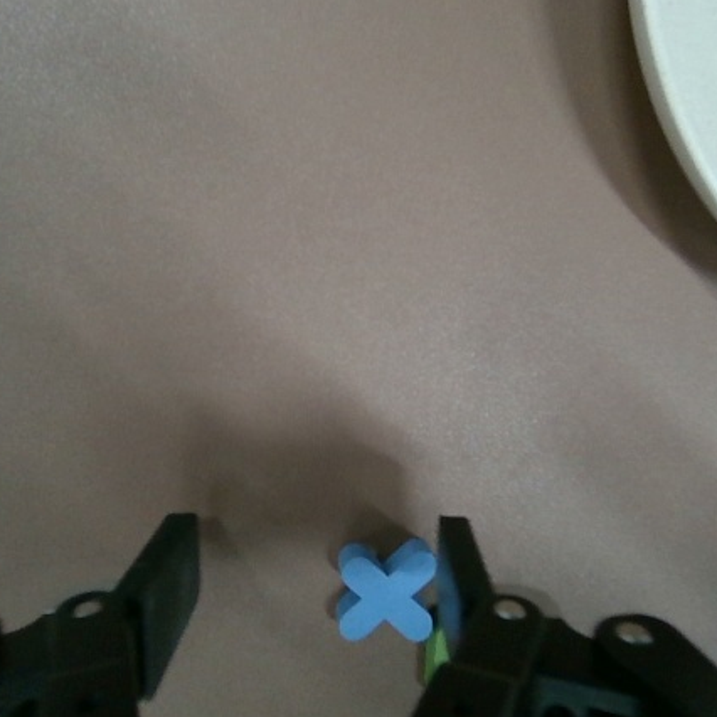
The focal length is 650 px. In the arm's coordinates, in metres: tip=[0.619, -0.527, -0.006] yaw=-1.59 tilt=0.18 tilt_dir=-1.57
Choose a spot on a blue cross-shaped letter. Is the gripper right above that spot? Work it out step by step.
Blue cross-shaped letter: pixel (387, 593)
Going straight down, the gripper lands at: (315, 568)
Error right in the picture ≈ 0.017 m
Error up in the picture ≈ -0.005 m
Picture right, in the arm's axes = (cos(yaw), sin(yaw)) = (cos(-1.59), sin(-1.59)) = (-0.019, -1.000)
Picture up, in the arm's axes = (-sin(yaw), cos(yaw)) = (1.000, -0.019)
Move = error right * picture right + error up * picture up = 0.017 * (-0.019, -1.000) + (-0.005) * (1.000, -0.019) = (-0.005, -0.017) m
Target = tip + move = (0.619, -0.527) + (-0.005, -0.017) = (0.614, -0.544) m
Distance to move = sqrt((-0.005)^2 + (-0.017)^2) = 0.018 m
Lined up (within 0.02 m)? 0.018 < 0.02, so yes
